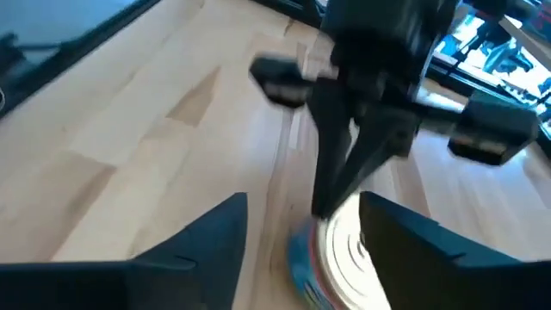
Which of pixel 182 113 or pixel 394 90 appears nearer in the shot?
pixel 394 90

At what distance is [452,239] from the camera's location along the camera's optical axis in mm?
68

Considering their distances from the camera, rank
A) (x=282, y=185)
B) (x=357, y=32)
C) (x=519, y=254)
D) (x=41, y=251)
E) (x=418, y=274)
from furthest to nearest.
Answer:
(x=519, y=254), (x=282, y=185), (x=41, y=251), (x=357, y=32), (x=418, y=274)

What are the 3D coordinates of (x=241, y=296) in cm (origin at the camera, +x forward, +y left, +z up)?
(19.3, 2.8, -9.8)

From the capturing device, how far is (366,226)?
98 millimetres

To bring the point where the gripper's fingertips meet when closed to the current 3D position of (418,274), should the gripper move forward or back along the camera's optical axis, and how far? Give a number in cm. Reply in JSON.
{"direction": "back", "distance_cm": 4.1}

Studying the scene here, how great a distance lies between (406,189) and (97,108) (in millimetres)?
333

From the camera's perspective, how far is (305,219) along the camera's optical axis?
0.826 feet

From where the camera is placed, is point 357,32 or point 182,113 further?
point 182,113

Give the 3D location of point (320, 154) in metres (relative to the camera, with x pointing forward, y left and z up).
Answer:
(0.189, -0.026, 0.000)

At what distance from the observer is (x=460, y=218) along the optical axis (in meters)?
0.326

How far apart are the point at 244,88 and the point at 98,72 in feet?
0.502

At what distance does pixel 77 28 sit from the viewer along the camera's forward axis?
0.306 metres

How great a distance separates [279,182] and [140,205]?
4.75 inches

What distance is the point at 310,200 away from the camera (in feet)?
0.878

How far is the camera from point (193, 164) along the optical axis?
249mm

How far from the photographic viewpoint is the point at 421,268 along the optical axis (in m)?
0.067

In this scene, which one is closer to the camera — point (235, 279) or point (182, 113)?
point (235, 279)

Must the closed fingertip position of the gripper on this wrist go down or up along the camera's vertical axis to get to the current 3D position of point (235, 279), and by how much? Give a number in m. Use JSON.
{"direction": "down", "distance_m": 0.021}

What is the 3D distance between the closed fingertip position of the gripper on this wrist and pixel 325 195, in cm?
7.5

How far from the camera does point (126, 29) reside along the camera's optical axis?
33.9 cm

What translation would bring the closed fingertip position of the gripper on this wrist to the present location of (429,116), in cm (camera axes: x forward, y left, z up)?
(6.6, -8.3, 4.3)

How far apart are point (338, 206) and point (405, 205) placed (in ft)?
0.532

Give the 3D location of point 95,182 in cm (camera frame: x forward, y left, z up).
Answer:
(20.8, 14.0, -2.0)

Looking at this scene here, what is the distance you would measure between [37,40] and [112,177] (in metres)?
0.180

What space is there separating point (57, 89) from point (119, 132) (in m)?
0.072

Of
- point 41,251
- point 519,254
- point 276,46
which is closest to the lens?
point 41,251
